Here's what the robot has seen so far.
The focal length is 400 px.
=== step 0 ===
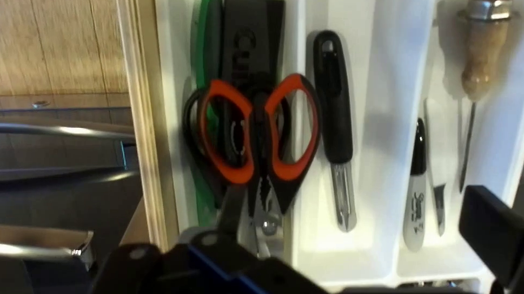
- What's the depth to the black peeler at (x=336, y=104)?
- About 32.4 cm.
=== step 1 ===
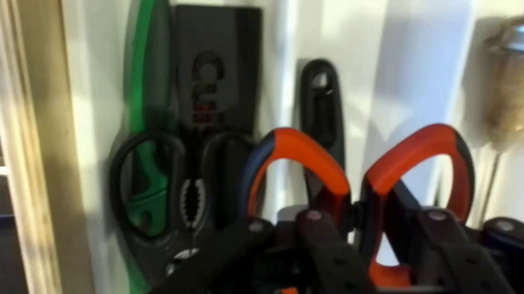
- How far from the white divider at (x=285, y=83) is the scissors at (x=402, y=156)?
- About 7.3 cm.
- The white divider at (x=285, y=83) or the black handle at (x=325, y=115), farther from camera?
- The black handle.
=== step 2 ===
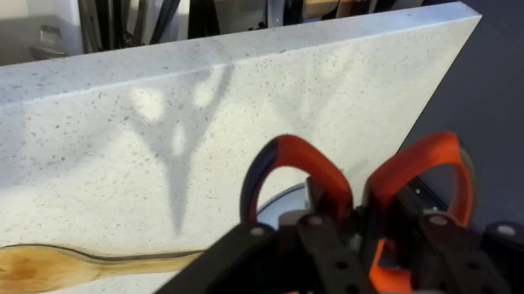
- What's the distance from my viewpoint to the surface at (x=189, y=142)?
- About 33.5 cm.
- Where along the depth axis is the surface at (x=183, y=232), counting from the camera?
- About 43.8 cm.
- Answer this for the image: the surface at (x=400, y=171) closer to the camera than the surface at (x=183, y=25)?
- Yes.
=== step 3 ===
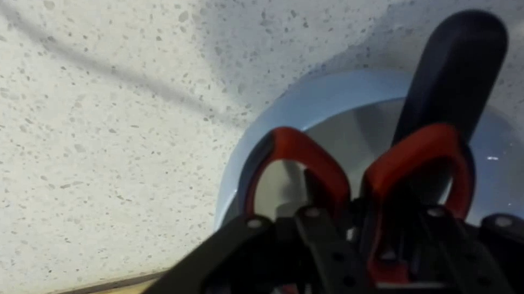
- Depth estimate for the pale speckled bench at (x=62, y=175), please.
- About 23.4 cm.
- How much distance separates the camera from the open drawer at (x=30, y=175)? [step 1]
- About 14.9 cm.
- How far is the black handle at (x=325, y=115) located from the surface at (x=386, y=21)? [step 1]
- About 6.6 cm.
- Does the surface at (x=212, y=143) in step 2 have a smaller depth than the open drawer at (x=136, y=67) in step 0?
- No.
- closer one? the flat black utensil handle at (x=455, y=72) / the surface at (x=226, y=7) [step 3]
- The flat black utensil handle at (x=455, y=72).
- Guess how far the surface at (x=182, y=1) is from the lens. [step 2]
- About 35.1 cm.
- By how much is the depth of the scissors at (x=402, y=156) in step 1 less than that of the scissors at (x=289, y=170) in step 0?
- 15.7 cm.
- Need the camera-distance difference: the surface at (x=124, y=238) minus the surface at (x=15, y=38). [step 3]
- About 7.5 cm.
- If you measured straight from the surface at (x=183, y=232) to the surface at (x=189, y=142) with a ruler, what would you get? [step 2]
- About 14.5 cm.
